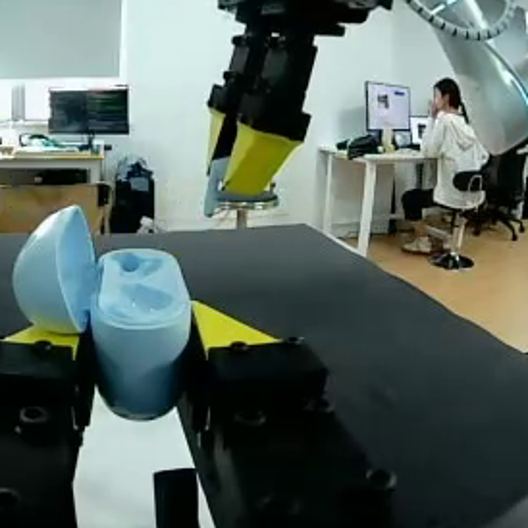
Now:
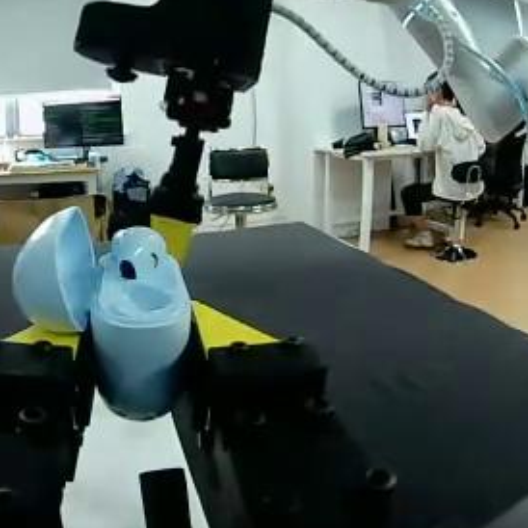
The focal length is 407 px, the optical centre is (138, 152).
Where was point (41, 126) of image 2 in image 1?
[46, 111]
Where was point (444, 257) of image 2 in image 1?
[440, 264]
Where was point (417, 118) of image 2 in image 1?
[422, 123]
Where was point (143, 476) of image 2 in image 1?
[157, 475]
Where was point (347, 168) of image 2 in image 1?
[350, 169]
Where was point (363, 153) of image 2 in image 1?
[366, 155]
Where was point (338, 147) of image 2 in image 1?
[342, 148]
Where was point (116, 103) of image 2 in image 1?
[123, 91]
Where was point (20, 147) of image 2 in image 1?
[24, 131]
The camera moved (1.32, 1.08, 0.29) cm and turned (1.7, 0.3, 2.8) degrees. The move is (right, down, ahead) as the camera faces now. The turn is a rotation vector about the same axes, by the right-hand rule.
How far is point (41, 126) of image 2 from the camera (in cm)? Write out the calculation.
Same point in image 1: (46, 111)
Lens distortion: small
With the camera's turn undone = (46, 111) rotated by (-1.7, -0.3, -2.8) degrees = (42, 128)
Shift in y = 128 - 126 = 2 px, too small to triangulate
Depth by eye: about 276.2 cm
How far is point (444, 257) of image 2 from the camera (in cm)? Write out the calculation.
Same point in image 1: (440, 264)
Lens distortion: too large to triangulate
Depth by eye: about 199.9 cm
